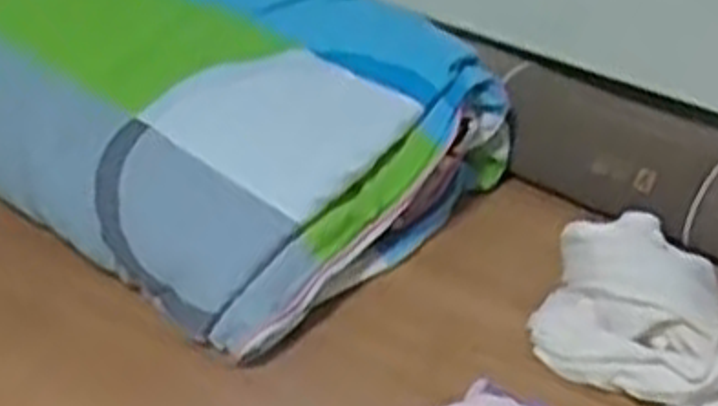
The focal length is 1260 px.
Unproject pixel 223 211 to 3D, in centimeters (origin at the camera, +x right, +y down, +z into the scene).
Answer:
(-10.9, 0.7, 103.8)

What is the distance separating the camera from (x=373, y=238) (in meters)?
1.089

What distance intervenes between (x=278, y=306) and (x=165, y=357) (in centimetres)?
10.5

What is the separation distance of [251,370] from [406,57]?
0.996 ft

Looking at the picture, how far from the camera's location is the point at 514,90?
1161mm

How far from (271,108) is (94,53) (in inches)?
7.65

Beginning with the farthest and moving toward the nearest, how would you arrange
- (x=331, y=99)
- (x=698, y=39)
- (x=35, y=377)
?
(x=698, y=39)
(x=331, y=99)
(x=35, y=377)

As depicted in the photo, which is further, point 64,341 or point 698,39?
point 698,39

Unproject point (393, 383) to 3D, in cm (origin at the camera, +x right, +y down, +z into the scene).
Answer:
(2.7, 14.2, 98.9)

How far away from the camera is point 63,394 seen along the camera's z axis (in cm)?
95.3

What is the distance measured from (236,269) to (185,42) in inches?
9.60

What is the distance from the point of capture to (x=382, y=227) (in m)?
1.095

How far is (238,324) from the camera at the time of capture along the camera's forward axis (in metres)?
1.024

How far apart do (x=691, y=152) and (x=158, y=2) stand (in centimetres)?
50.8

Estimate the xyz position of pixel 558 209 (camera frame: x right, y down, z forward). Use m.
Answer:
(0.185, 0.006, 1.162)

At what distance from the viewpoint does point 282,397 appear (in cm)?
97.2

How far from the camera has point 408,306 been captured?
3.375ft

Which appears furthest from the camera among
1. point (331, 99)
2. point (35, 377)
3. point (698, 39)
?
point (698, 39)

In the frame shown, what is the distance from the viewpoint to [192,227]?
104.1 centimetres

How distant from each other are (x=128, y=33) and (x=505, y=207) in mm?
382

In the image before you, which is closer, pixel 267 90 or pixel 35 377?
pixel 35 377

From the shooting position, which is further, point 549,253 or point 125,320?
point 549,253

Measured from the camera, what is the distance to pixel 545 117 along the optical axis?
1.152m
